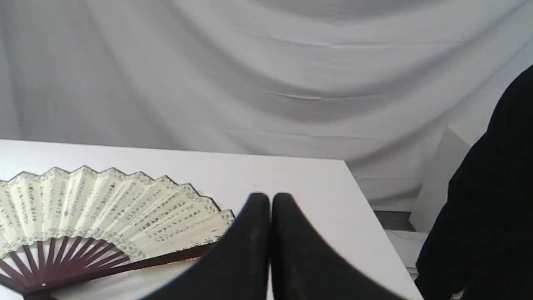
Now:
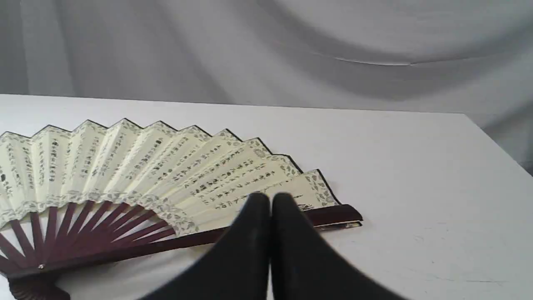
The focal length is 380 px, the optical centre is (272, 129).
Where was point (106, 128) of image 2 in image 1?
[69, 173]
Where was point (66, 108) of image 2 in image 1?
[33, 153]
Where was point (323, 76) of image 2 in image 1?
[252, 106]
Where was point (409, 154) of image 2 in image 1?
[296, 195]
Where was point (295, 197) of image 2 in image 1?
[213, 231]
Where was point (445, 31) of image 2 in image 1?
[351, 74]
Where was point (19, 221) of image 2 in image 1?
[15, 252]
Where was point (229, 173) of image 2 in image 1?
[167, 213]
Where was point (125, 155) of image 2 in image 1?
[87, 197]
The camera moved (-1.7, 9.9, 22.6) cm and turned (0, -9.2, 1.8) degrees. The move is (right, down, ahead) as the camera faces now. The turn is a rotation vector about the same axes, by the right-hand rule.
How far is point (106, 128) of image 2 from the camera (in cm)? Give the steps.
Same point in image 1: (69, 173)
Lens distortion: small
Without the rotation = (69, 173) rotated by (0, 9.2, -1.8) degrees = (143, 175)
Parallax in y = 175 - 128 = 47 px
Pixels from centre = 175 - 129 = 46 px
Depth = (focal length * move down - pixels from centre * move ahead) / parallax = (380 * 9.9 - 46 * 22.6) / 47 = (3762 - 1039.6) / 47 = 2722.4 / 47 = 57.9 cm
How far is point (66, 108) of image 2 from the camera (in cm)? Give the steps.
Same point in image 1: (33, 153)
Lens distortion: small
Without the rotation = (33, 153) rotated by (0, 9.2, -1.8) degrees = (112, 157)
Parallax in y = 157 - 108 = 49 px
Pixels from centre = 157 - 129 = 28 px
Depth = (focal length * move down - pixels from centre * move ahead) / parallax = (380 * 9.9 - 28 * 22.6) / 49 = (3762 - 632.8) / 49 = 3129.2 / 49 = 63.9 cm
